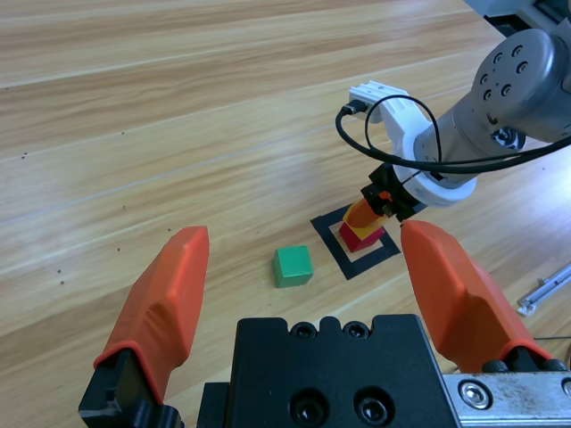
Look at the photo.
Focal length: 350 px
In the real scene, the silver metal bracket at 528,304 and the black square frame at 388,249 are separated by 0.218 m, point to point.
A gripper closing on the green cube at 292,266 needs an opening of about 0.048 m.
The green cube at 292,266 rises 0.041 m from the table.
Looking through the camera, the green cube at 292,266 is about 0.436 m away.
